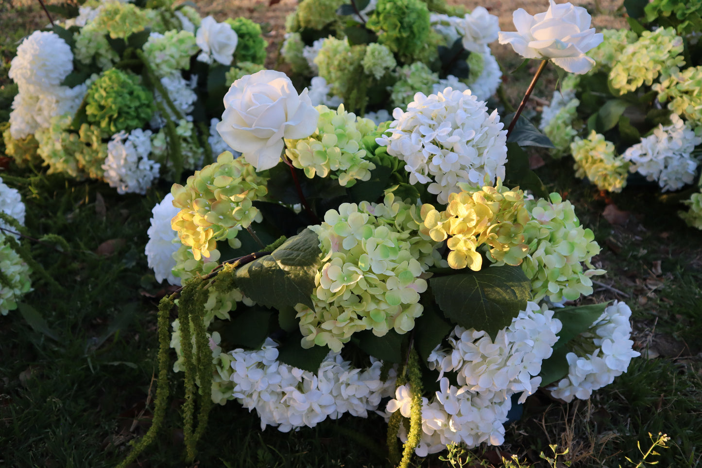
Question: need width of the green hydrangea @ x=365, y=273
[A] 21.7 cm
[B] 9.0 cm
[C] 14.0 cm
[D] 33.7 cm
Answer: [C] 14.0 cm

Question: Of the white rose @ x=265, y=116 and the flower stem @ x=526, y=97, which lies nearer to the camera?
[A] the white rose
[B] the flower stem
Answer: [A] the white rose

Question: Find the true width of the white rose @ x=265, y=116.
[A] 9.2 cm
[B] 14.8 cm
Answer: [A] 9.2 cm

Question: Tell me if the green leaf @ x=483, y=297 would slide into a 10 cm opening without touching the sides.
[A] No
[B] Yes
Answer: [B] Yes

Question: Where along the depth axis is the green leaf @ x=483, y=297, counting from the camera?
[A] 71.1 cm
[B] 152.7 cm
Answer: [A] 71.1 cm

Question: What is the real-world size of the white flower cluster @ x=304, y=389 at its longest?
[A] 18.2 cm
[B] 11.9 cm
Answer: [A] 18.2 cm

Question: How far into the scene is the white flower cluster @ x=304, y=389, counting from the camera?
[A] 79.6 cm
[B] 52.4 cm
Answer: [A] 79.6 cm

